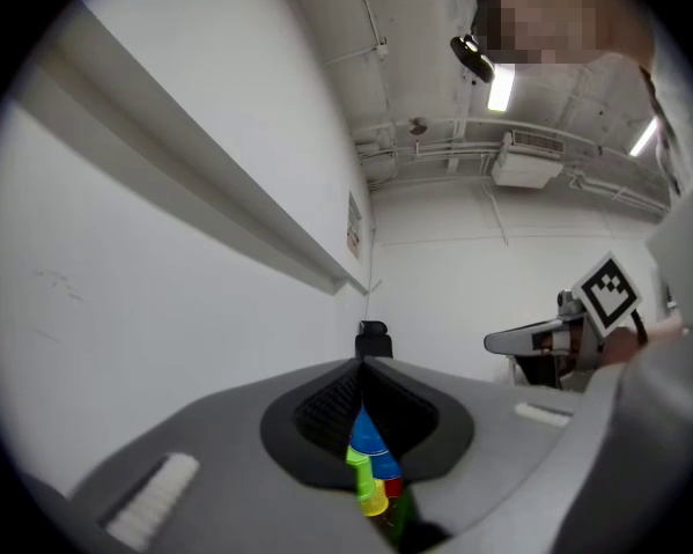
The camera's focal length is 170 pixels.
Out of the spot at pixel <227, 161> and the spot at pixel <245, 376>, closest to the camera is the spot at pixel <227, 161>.
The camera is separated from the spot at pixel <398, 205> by 227.3 cm.
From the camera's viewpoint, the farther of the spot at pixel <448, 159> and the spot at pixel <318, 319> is the spot at pixel <448, 159>.
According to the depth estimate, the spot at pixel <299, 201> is 67.6 cm from the camera.
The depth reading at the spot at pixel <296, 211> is 66.3 cm.
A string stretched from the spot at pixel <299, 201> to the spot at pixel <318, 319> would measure 76.8 cm.
